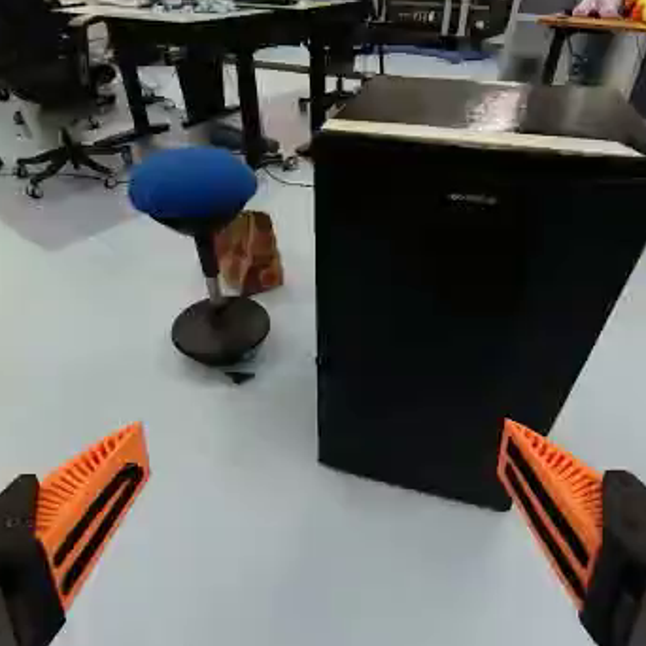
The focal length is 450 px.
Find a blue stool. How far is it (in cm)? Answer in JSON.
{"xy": [193, 191], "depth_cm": 101.6}
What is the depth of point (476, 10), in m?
4.774
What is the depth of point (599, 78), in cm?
293.5
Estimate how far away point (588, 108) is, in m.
0.703
